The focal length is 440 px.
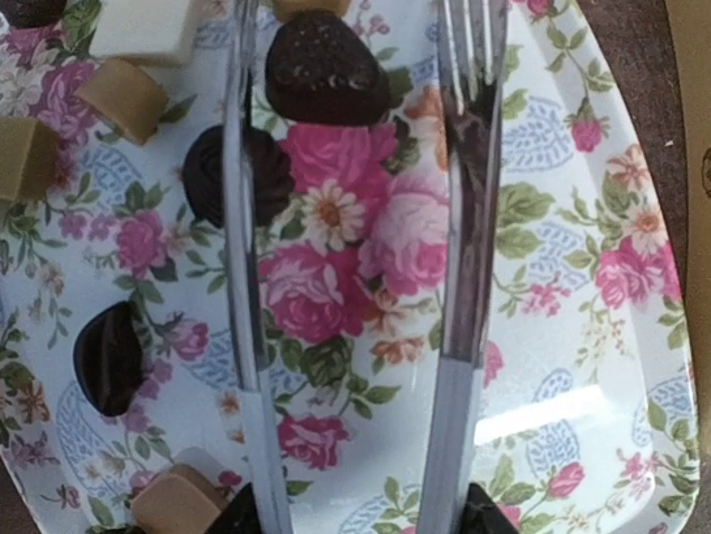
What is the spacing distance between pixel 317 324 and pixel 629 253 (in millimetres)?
94

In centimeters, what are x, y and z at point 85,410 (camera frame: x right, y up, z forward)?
(-8.3, -4.4, 11.3)

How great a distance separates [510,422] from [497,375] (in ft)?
0.051

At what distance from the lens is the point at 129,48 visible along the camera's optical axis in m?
0.095

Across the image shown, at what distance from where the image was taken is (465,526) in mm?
72

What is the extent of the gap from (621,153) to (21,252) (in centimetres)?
18.4

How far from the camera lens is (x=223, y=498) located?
0.371ft

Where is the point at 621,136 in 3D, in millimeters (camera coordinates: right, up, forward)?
(75, 37, 105)

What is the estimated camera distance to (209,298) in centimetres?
11.3

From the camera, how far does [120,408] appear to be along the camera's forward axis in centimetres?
10.9

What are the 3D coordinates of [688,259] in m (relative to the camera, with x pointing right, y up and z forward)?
(0.114, 0.003, 0.121)

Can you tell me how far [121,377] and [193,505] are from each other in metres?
0.041

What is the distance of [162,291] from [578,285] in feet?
0.389

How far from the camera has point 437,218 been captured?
11.5 cm

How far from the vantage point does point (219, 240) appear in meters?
0.113

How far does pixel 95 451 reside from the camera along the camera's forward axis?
11.4cm

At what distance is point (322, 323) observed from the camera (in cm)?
11.4

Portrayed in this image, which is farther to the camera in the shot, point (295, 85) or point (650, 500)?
point (650, 500)

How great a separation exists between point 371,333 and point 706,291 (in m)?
0.111
